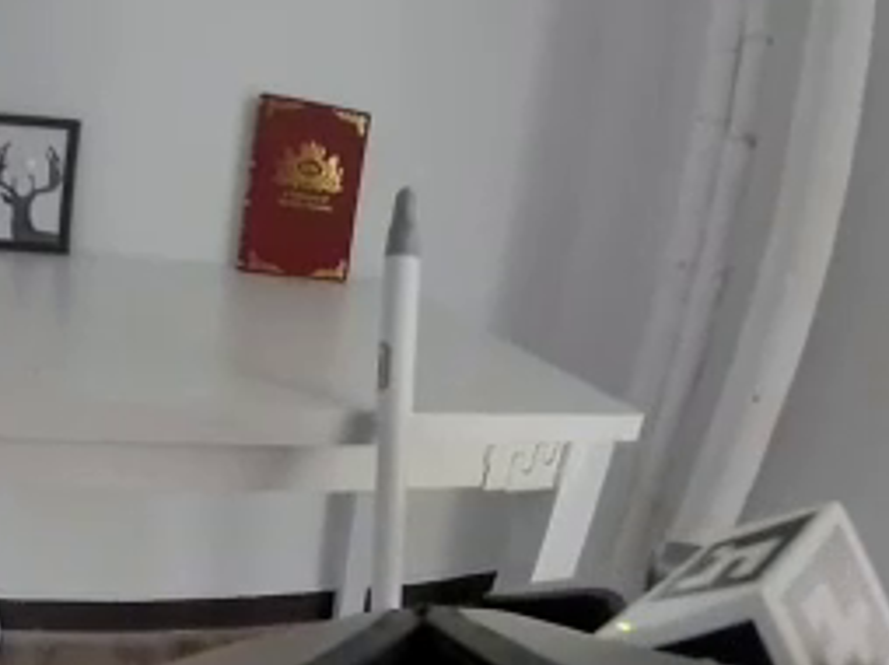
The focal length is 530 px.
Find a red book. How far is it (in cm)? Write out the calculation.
Location: (302, 190)
Endpoints: (247, 182), (358, 197)
Apparent size = √((358 - 247)² + (197 - 182)²) = 112 px
Real size ≈ 17.3 cm
Distance from the camera = focal length × real size / apparent size = 530 × 17.3 / 112 = 81.9 cm
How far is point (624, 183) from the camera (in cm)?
104.2
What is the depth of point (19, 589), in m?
0.78
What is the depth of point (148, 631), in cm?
90.1
